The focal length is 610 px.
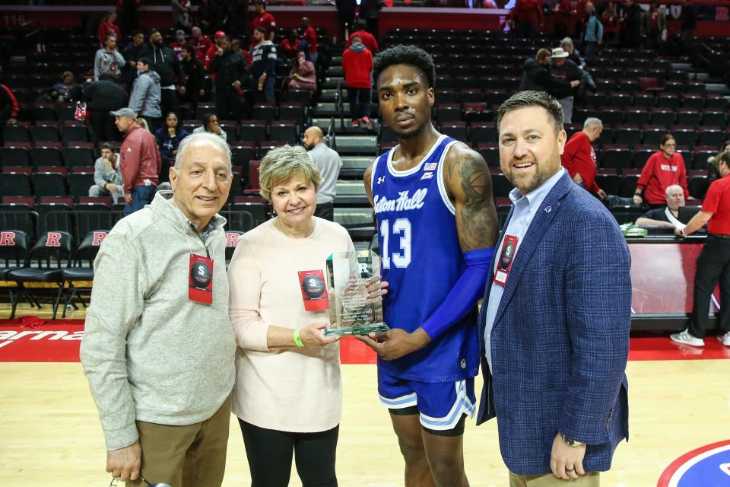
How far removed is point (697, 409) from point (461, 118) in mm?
7154

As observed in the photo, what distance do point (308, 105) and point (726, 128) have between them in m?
7.61

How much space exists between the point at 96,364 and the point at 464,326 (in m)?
1.27

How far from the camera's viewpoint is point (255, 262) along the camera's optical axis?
6.98 ft

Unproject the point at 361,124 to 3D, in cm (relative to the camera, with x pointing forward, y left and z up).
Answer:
(1073, 6, 211)

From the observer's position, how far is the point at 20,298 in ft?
23.7

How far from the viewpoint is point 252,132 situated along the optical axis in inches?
377

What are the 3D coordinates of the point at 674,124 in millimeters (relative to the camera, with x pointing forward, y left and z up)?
(11211, -5734, 2202)

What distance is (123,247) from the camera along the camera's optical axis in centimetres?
185

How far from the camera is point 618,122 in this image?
36.0 ft

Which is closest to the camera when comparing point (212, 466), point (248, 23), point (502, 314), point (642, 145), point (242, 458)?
point (502, 314)

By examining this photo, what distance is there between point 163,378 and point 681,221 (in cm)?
618

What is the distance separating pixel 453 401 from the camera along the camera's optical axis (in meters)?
2.26

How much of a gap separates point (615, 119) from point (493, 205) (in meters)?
9.92

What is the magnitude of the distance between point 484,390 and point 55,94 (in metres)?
11.6

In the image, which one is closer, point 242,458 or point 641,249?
point 242,458

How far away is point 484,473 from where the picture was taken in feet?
11.0

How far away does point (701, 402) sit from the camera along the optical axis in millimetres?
4320

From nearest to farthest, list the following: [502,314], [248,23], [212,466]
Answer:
1. [502,314]
2. [212,466]
3. [248,23]

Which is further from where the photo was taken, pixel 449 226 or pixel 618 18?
pixel 618 18

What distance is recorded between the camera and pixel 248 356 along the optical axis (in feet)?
7.08

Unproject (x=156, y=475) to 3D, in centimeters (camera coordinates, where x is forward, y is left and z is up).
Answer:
(196, 68, -75)

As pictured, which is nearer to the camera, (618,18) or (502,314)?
(502,314)
